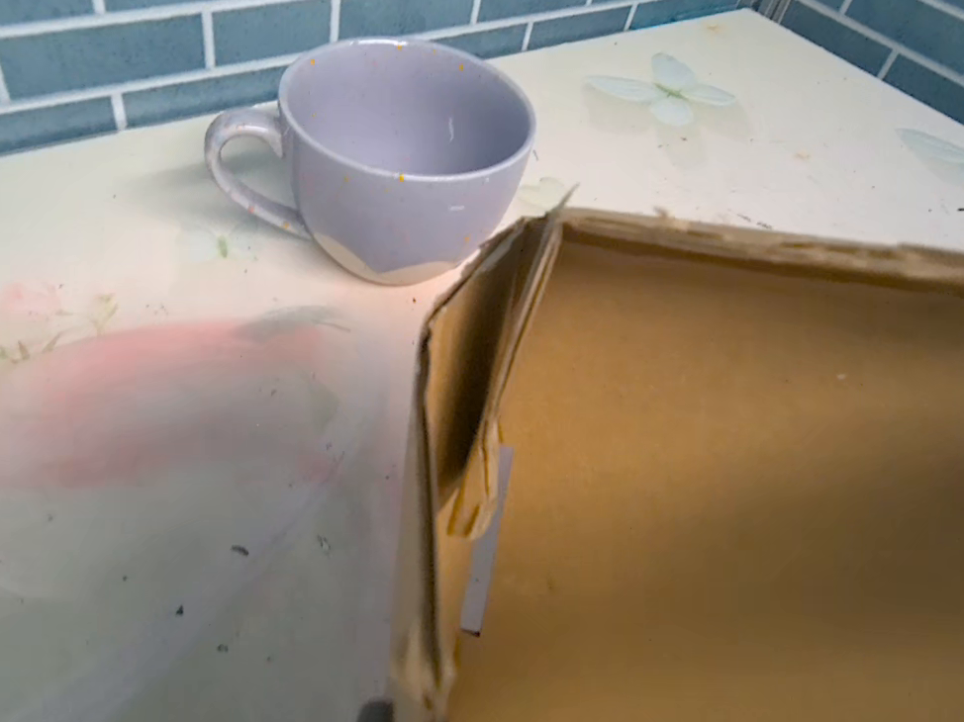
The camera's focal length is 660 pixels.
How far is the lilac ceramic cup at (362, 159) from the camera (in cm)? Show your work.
Actual span ≈ 12.2 cm
Edge pixels: (315, 240), (431, 42)
Apparent span = sqrt((431 - 315)^2 + (240 - 42)^2) = 229 px
Distance = focal length * actual span / apparent span = 660 * 12.2 / 229 = 35.2 cm
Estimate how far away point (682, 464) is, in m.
0.130
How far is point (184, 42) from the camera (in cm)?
42.4
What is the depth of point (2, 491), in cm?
24.5
